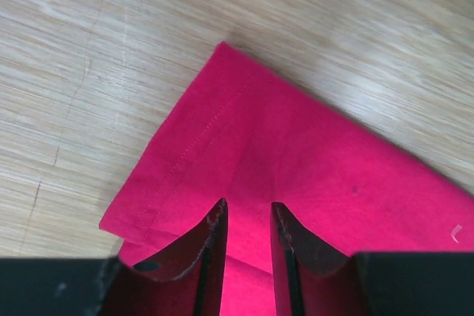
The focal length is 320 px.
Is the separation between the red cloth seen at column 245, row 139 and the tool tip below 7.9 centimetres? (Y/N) Y
